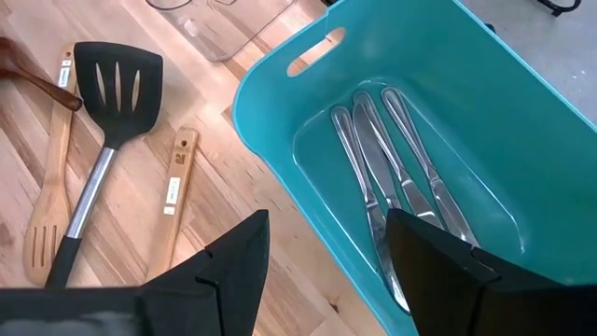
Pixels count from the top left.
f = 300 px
### Is a rightward sweep from the image centre the one that risks meeting the shiny handle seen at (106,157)?
no

### Which gripper side, right or left, should face the shiny handle for a sideways push, as the camera sees it?
left

